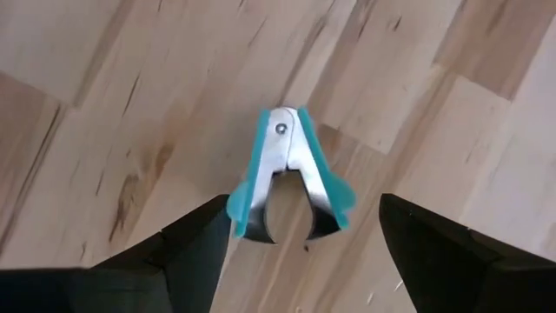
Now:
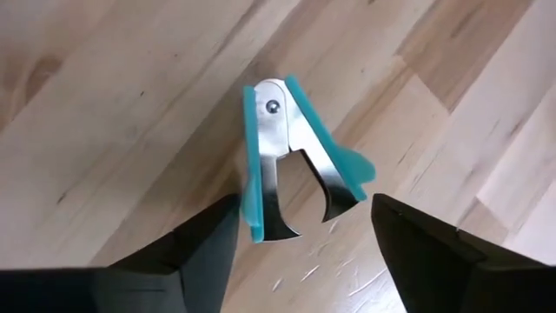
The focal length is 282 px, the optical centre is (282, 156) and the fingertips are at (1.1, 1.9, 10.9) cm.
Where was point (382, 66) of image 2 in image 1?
[423, 78]
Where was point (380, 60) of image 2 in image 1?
[419, 74]
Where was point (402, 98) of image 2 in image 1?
[452, 101]
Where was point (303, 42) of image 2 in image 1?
[343, 81]
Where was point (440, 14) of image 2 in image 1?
[469, 15]
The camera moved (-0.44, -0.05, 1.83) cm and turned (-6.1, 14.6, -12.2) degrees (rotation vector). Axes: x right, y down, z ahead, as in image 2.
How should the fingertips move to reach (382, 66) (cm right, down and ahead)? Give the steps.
Match in image 1: (423, 78)
Lens distortion: small
With the camera's turn undone = (423, 78) rotated by (6.1, -14.6, 12.2) degrees = (360, 76)
Disparity in x = 360 - 382 = -22 px
Pixels from centre = 360 - 282 = 78 px
Depth = (focal length · move right - pixels from centre · move ahead) / disparity = (282 · (-0.44) - 78 · 1.83) / (-22) = (-124.08 - 142.74) / (-22) = -266.82 / (-22) = 12.1 cm
Right of the camera = (x - centre x) · depth / focal length = (382 - 282) · 12.1 / 282 = 4.3 cm
Down from the camera = (y - centre y) · depth / focal length = (66 - 156) · 12.1 / 282 = -3.9 cm
From the fingertips = (right, down, depth) - fingertips = (4.3, -3.9, 12.1) - (1.1, 1.9, 10.9) = (3.2, -5.8, 1.2) cm
Is that point where the fingertips would close? no
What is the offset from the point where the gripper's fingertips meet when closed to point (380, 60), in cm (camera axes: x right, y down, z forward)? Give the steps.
Match in image 1: (419, 74)
Lens distortion: small
With the camera's turn undone = (419, 74) rotated by (6.1, -14.6, 12.2) degrees = (357, 72)
Disparity in x = 357 - 380 = -23 px
Pixels from centre = 357 - 282 = 75 px
Depth = (focal length · move right - pixels from centre · move ahead) / disparity = (282 · (-0.44) - 75 · 1.83) / (-23) = (-124.08 - 137.25) / (-23) = -261.33 / (-23) = 11.4 cm
Right of the camera = (x - centre x) · depth / focal length = (380 - 282) · 11.4 / 282 = 4.0 cm
Down from the camera = (y - centre y) · depth / focal length = (60 - 156) · 11.4 / 282 = -3.9 cm
From the fingertips = (right, down, depth) - fingertips = (4.0, -3.9, 11.4) - (1.1, 1.9, 10.9) = (2.9, -5.8, 0.5) cm
Is that point where the fingertips would close? no
